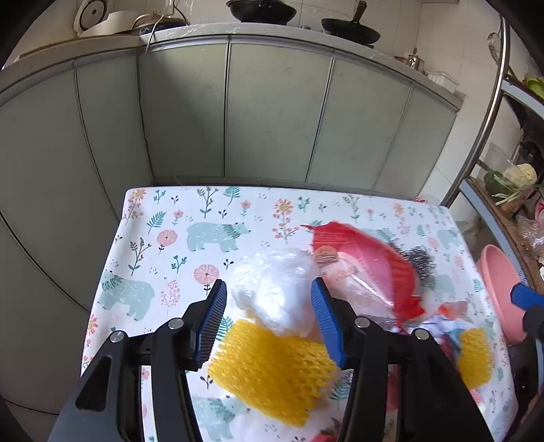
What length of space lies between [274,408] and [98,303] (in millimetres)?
164

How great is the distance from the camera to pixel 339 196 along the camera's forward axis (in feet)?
0.843

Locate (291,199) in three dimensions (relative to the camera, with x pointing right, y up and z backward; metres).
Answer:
(0.025, 0.037, -0.244)

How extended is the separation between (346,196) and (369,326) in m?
0.215

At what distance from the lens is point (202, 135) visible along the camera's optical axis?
798mm

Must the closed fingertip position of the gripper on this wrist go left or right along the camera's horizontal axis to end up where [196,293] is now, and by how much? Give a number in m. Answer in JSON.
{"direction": "left", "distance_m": 0.062}

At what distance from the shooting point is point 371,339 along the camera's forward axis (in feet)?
0.210

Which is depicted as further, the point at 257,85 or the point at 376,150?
the point at 376,150

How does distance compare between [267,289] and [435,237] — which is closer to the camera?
[267,289]

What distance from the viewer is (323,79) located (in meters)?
0.639

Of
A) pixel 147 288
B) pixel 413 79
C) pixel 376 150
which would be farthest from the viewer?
pixel 376 150

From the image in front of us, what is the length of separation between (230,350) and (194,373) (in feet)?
0.134

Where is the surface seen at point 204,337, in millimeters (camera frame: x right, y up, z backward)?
(-27, -43, -75)

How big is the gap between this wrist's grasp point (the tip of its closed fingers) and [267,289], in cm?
0.8

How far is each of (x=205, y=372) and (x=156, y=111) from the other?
3.043 ft

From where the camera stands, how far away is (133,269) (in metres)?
0.166

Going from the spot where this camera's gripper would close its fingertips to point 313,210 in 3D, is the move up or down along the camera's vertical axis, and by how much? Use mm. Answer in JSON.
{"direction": "up", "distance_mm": 60}

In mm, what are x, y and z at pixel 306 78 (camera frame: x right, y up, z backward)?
(139, 584, -638)

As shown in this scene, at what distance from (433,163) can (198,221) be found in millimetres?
1289

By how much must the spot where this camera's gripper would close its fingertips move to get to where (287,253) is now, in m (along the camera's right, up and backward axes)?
(0.012, 0.020, -0.009)

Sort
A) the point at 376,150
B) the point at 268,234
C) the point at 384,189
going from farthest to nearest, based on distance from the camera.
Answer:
the point at 384,189
the point at 376,150
the point at 268,234

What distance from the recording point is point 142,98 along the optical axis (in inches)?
24.35

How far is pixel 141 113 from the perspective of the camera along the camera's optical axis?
66.8cm

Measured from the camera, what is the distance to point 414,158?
88.9 centimetres

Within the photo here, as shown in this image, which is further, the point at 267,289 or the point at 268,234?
the point at 268,234

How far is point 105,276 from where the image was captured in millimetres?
148

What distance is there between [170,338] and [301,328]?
7.7 centimetres
